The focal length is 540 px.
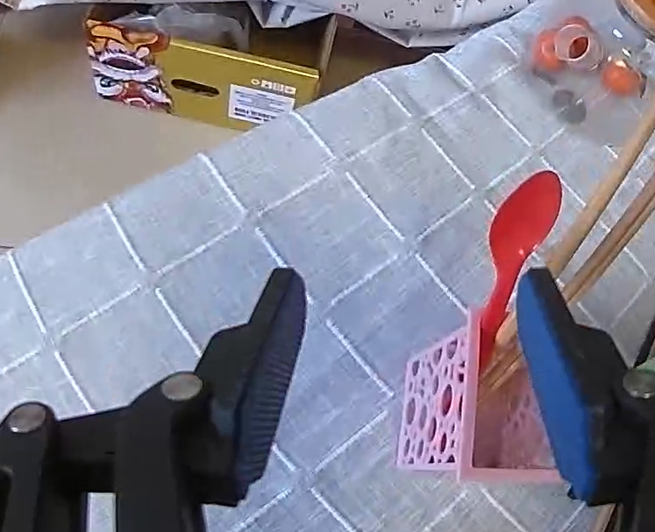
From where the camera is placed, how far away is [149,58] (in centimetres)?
52.8

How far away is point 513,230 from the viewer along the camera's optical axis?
0.648ft

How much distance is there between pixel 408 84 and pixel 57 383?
0.320 meters

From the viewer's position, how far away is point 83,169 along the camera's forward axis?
1.932ft

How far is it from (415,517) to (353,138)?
0.249 m

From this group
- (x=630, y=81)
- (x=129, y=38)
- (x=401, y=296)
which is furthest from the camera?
(x=129, y=38)

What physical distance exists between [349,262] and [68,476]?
0.263m

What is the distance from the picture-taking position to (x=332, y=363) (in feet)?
1.012

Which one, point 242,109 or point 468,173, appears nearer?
point 468,173

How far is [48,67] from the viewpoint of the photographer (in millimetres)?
618

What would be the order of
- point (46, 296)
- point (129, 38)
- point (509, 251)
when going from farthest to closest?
point (129, 38), point (46, 296), point (509, 251)

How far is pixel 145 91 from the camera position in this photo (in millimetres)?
585

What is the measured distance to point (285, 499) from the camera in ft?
0.907

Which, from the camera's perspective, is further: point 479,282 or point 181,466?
point 479,282

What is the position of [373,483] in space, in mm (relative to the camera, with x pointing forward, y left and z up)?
(289, -22, -125)

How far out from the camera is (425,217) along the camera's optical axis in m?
0.353

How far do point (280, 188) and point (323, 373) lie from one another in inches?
4.66

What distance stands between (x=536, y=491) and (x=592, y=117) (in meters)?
0.319

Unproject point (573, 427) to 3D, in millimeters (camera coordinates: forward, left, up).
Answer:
(78, -38, -28)

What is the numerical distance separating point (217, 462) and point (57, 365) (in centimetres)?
24.0

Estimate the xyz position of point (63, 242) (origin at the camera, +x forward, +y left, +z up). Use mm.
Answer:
(298, 159, 7)

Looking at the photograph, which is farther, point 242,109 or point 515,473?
point 242,109

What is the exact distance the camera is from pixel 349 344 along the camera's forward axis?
31.4 cm
